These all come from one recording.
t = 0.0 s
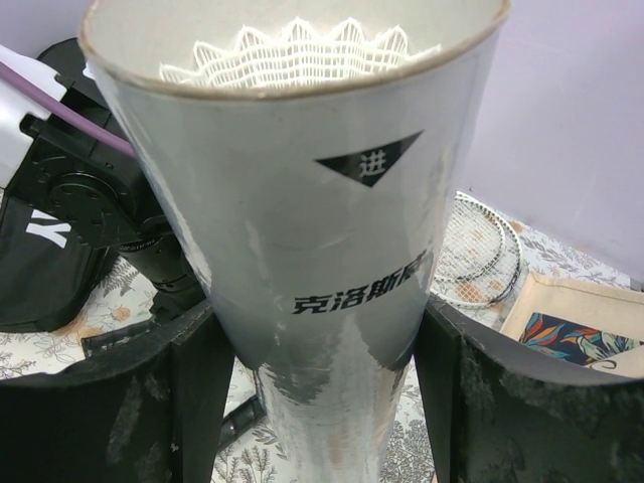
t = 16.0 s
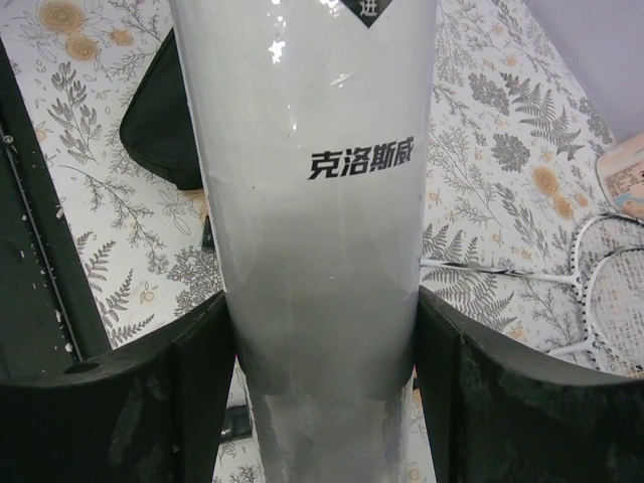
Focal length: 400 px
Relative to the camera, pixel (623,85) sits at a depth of 56 cm.
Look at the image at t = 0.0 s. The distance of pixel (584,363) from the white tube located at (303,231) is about 48 cm.
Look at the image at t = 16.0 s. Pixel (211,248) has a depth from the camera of 35 cm.
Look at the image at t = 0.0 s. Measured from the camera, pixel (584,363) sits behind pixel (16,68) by 22 cm.
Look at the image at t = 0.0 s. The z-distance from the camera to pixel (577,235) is 70 cm.
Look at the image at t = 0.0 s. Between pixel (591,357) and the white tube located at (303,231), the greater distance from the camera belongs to pixel (591,357).
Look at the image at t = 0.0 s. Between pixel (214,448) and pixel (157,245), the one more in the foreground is pixel (214,448).
